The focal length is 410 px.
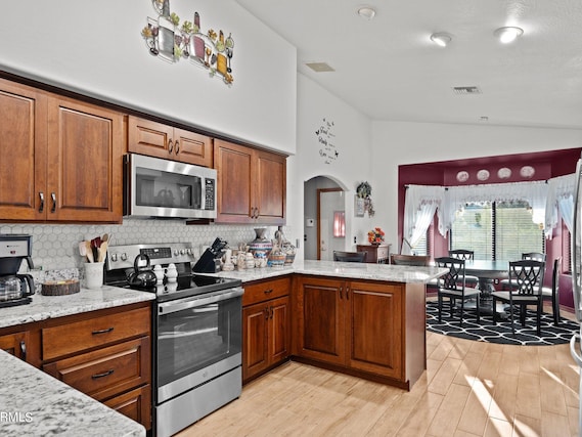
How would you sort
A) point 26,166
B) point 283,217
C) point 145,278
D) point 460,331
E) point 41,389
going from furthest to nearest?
point 460,331
point 283,217
point 145,278
point 26,166
point 41,389

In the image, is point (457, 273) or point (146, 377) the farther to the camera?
point (457, 273)

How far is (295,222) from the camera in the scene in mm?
4966

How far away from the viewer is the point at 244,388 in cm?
318

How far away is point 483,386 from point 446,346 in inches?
41.9

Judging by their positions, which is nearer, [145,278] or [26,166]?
[26,166]

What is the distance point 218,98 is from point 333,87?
8.63 ft

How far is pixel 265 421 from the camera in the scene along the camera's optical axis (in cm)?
271

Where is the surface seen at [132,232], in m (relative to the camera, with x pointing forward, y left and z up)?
(3.04, 1.17, -0.11)

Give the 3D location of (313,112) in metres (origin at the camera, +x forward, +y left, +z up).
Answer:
(5.44, -0.29, 1.40)

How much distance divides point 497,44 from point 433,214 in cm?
434

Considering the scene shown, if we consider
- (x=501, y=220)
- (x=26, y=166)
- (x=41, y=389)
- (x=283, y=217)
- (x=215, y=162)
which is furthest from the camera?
(x=501, y=220)

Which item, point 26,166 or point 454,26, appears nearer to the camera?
point 26,166

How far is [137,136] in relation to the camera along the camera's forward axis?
2739 millimetres

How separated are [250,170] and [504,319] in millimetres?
4146

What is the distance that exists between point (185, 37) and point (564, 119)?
504 centimetres

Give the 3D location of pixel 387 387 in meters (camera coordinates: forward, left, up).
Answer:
(3.24, -0.75, -1.32)

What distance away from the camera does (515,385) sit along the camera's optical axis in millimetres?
3343

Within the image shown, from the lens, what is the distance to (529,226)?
706 centimetres

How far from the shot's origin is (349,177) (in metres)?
6.52

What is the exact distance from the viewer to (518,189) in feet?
23.0

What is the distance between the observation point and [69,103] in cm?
235

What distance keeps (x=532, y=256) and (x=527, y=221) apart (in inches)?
50.4
